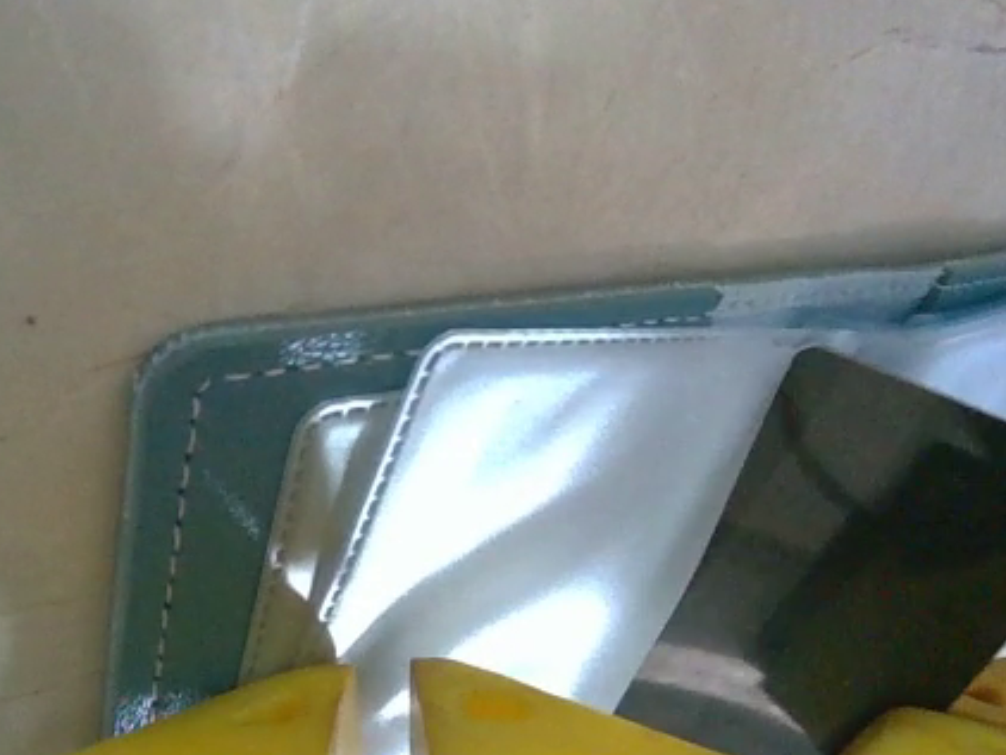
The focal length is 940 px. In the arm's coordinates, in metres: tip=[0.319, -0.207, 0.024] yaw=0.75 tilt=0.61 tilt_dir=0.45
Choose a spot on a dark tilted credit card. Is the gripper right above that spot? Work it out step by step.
Dark tilted credit card: at (883, 553)
Where the gripper would land: (353, 680)
Offset right in the picture ≈ 0.069 m
Offset up in the picture ≈ -0.008 m (as if seen from straight overhead; perspective puts the point's pixel above the landing spot)
Picture right, in the arm's axes = (cos(yaw), sin(yaw)) = (cos(0.75), sin(0.75)) = (0.732, 0.682)
Picture up, in the arm's axes = (-sin(yaw), cos(yaw)) = (-0.682, 0.732)
Move = offset right · picture right + offset up · picture up = 0.069 · (0.732, 0.682) + (-0.008) · (-0.682, 0.732) = (0.056, 0.041) m
New position = tip + move = (0.319, -0.207) + (0.056, 0.041) = (0.375, -0.166) m
Length of the move = √(0.056² + 0.041²) = 0.069 m
Lined up (within 0.02 m)? 0.069 ≥ 0.02, so no
